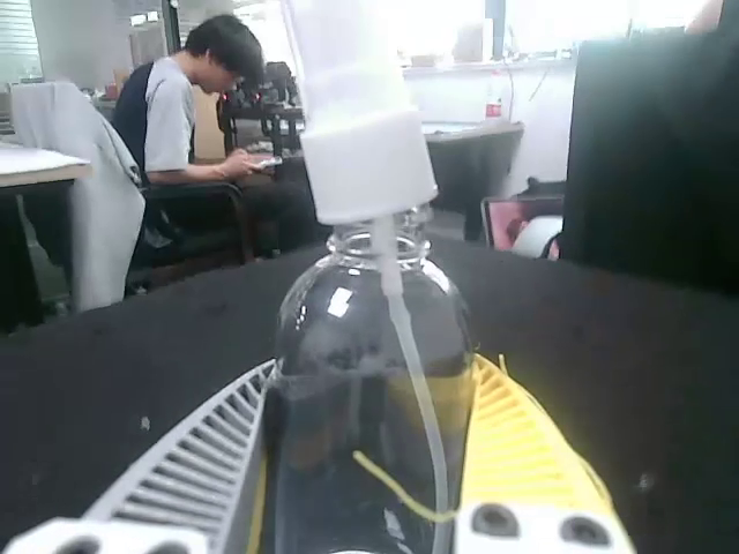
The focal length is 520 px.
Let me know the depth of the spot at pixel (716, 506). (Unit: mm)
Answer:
Estimated at 181 mm.
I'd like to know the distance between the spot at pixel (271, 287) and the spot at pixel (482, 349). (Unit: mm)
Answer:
Around 157 mm, point to point.
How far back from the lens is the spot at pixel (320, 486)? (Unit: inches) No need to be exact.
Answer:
Somewhere near 4 in.
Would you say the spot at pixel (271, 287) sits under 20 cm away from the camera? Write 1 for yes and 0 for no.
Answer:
0
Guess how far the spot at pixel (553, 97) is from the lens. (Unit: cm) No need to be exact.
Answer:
182 cm from the camera.
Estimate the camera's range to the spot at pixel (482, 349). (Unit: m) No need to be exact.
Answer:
Close to 0.28 m.
